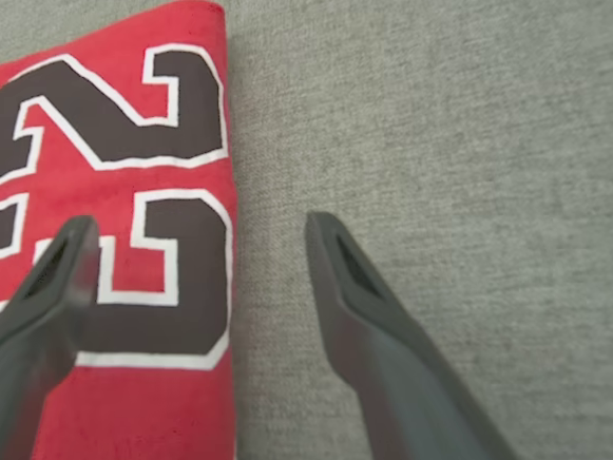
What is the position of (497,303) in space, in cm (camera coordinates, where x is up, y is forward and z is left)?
(-1.5, 12.0, -3.8)

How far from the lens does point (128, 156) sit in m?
0.124

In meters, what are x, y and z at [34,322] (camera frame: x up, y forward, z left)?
(-0.015, 0.076, 0.042)

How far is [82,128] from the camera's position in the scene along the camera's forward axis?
12.9cm

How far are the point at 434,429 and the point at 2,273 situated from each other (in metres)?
0.096

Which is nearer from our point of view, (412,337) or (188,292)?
(412,337)

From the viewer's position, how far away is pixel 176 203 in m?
0.121

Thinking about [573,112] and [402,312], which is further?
[573,112]

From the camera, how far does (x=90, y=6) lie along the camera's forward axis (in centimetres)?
20.9

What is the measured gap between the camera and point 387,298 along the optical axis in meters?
0.092

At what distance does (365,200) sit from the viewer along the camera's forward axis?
5.35 inches

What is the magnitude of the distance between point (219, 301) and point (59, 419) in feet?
0.133

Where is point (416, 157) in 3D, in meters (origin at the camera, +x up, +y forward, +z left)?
(0.018, 0.136, -0.026)

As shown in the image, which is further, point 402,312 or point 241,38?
point 241,38

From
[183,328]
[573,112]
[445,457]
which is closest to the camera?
[445,457]

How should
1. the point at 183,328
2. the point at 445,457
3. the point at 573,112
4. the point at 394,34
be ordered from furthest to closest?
1. the point at 394,34
2. the point at 573,112
3. the point at 183,328
4. the point at 445,457

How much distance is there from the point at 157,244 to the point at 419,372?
0.206 feet

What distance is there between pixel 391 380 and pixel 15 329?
0.182 feet

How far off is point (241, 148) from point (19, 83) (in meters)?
0.071

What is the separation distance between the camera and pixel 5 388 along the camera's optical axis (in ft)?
0.215

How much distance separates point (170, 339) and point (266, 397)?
32mm

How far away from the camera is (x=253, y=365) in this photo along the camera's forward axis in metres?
0.130

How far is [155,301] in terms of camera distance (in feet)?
0.357
